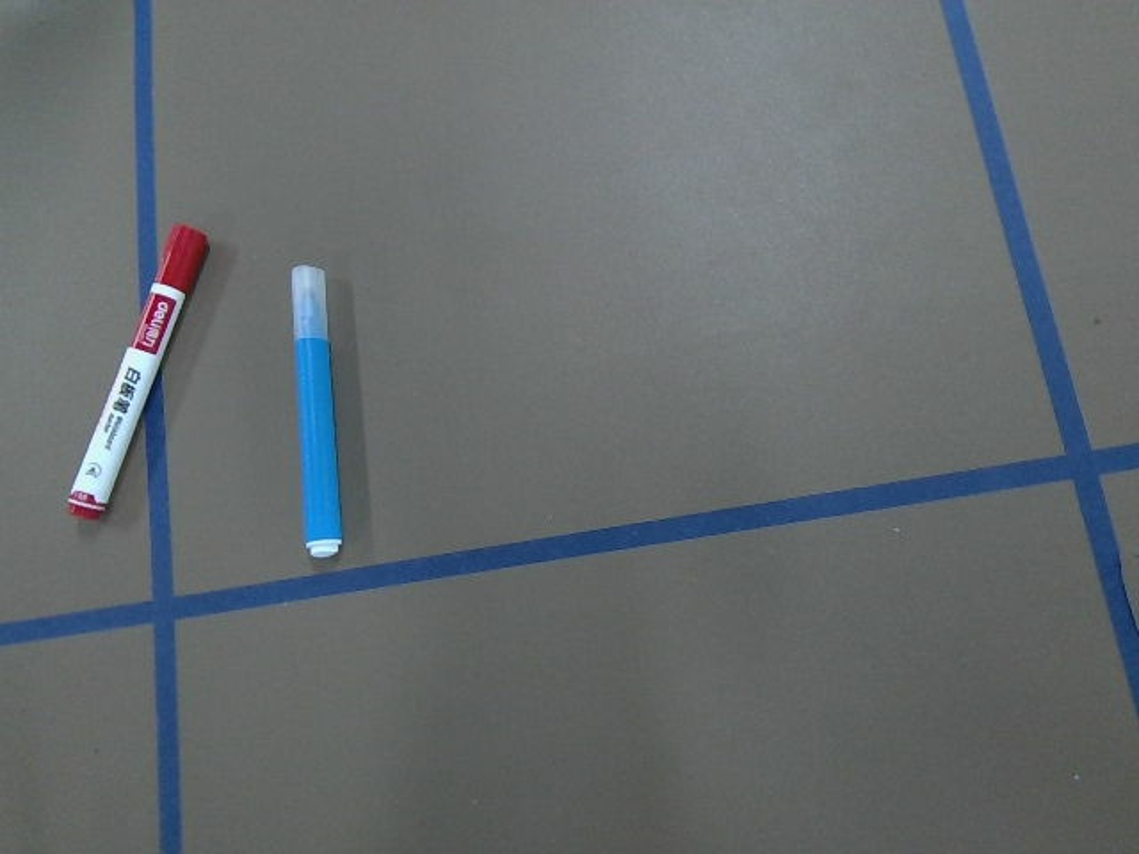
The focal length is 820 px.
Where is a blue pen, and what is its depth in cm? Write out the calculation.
Location: (310, 303)
Endpoints: (307, 265), (324, 556)
Size in the image = √((324 − 307)² + (556 − 265)²) = 291 px
Actual size ≈ 13.5 cm
Distance from the camera = focal length × actual size ÷ size in the image = 820 × 13.5 ÷ 291 = 38.0 cm
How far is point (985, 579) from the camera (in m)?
0.323
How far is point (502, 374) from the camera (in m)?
0.369
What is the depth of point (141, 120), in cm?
42.5
